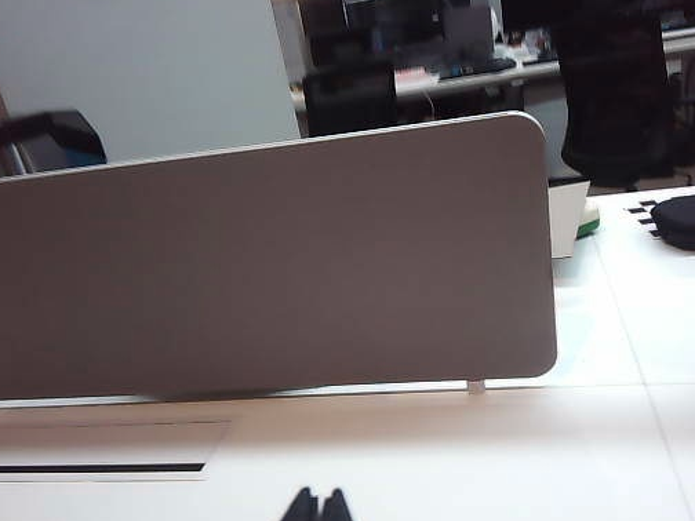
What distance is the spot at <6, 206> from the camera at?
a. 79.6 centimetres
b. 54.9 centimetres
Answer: a.
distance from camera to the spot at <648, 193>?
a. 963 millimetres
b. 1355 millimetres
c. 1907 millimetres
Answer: b.
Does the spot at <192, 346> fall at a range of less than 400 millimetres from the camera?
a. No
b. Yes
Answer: a.
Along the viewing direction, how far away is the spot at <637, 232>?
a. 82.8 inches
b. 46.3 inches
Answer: b.
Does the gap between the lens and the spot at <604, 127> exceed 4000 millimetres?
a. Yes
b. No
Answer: b.
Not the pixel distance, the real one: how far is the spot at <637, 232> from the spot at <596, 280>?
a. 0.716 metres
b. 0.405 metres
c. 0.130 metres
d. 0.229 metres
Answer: d.
